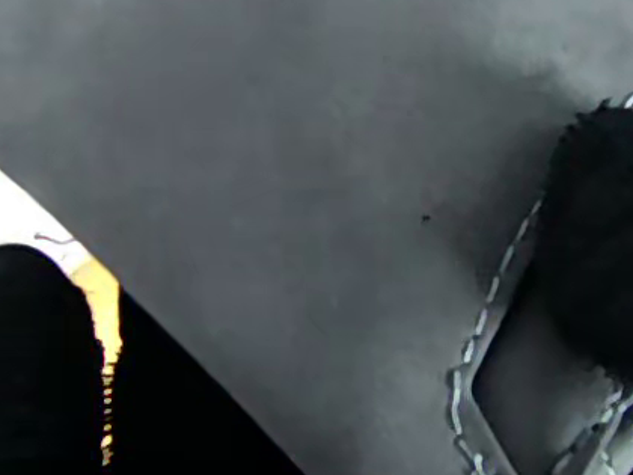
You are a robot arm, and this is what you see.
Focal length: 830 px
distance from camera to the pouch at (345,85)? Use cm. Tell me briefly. 11.8 centimeters or so.
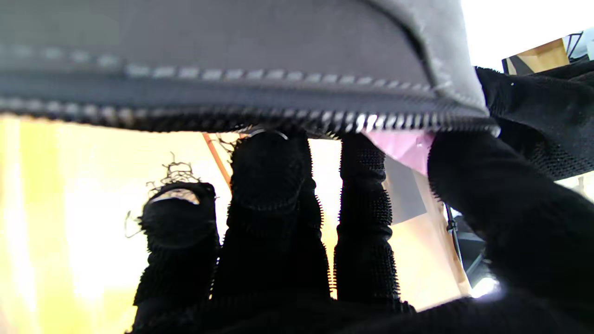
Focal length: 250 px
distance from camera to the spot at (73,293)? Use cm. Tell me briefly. 32.1 centimeters or so.
